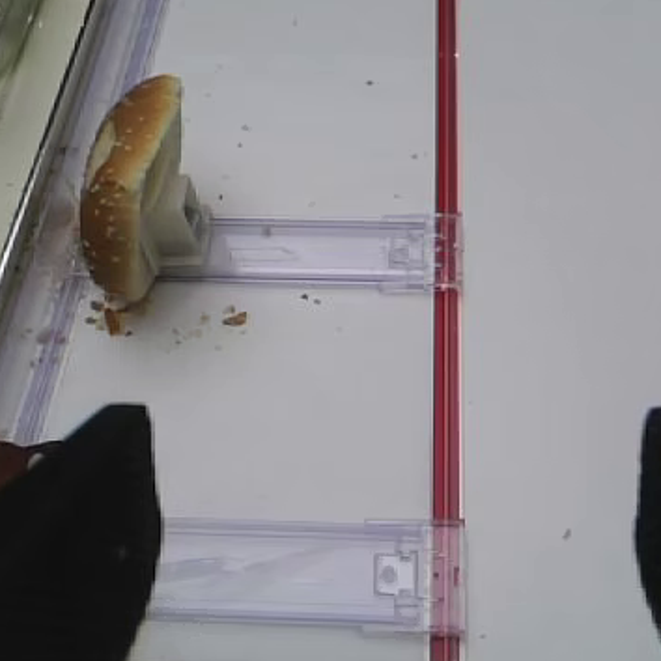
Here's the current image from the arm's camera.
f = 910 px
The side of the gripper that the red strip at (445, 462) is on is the right.
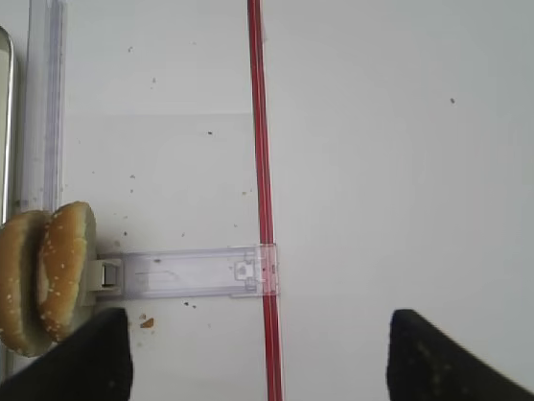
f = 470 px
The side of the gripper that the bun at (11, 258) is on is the left.
